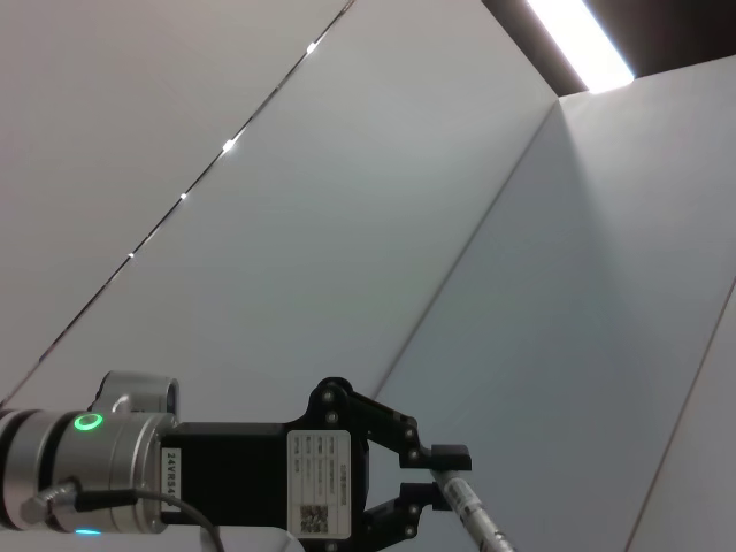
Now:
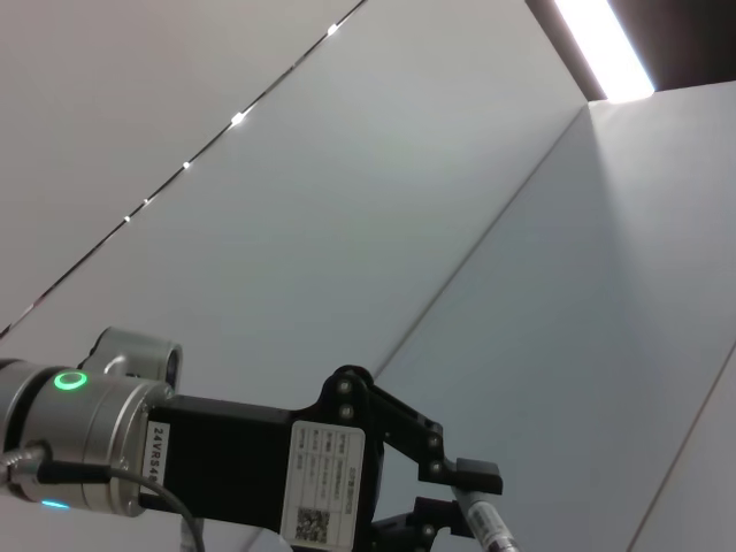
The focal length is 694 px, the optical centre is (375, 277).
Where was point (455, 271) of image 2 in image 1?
[448, 274]
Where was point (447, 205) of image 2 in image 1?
[434, 211]
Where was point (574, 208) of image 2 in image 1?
[555, 204]
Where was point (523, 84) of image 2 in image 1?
[497, 88]
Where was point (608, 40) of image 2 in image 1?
[582, 30]
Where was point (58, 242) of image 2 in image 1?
[67, 284]
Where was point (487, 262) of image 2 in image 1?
[477, 263]
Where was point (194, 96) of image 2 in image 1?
[183, 133]
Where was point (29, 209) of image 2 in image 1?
[37, 256]
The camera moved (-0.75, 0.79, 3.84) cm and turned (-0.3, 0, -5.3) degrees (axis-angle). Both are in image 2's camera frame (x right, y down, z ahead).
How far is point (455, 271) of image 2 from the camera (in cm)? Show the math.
In image 1: (448, 274)
Lens distortion: small
Without the rotation = (448, 274) rotated by (0.3, 0, 5.3) degrees = (448, 277)
Parallax in x = 448 - 455 = -7 px, too small to triangulate
Depth ≈ 101.1 cm
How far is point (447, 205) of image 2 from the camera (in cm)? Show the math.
In image 1: (434, 211)
Lens distortion: small
Without the rotation = (434, 211) rotated by (0.3, 0, 5.3) degrees = (440, 213)
Parallax in y = 213 - 205 = 8 px, too small to triangulate
Depth ≈ 99.7 cm
